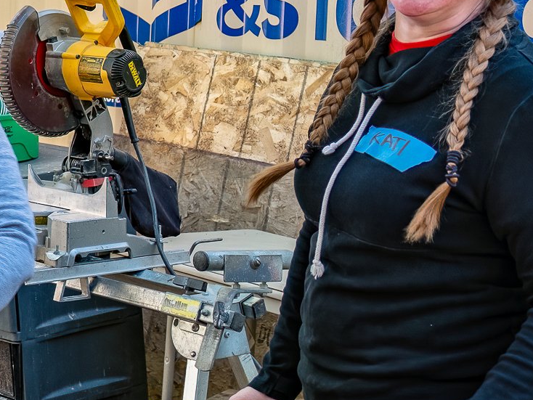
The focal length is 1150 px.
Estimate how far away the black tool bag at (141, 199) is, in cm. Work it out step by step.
Opposite edges: (121, 150), (146, 236)
Physical size ≈ 27.4 cm
Apparent size = √((146 - 121)² + (236 - 150)²) = 90 px
Depth = focal length × physical size / apparent size = 1150 × 27.4 / 90 = 350.1 cm
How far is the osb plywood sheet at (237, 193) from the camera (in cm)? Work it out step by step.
Opposite edges: (239, 158), (239, 229)
Physical size ≈ 30.8 cm
Apparent size = 229 - 158 = 71 px
Depth = focal length × physical size / apparent size = 1150 × 30.8 / 71 = 498.9 cm
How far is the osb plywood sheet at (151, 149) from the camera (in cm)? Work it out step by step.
Opposite edges: (114, 133), (182, 165)
Physical size ≈ 35.6 cm
Apparent size = √((182 - 114)² + (165 - 133)²) = 75 px
Depth = focal length × physical size / apparent size = 1150 × 35.6 / 75 = 545.9 cm
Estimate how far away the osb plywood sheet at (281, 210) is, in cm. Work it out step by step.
Opposite edges: (280, 180), (294, 238)
Physical size ≈ 25.3 cm
Apparent size = √((294 - 280)² + (238 - 180)²) = 60 px
Depth = focal length × physical size / apparent size = 1150 × 25.3 / 60 = 484.9 cm
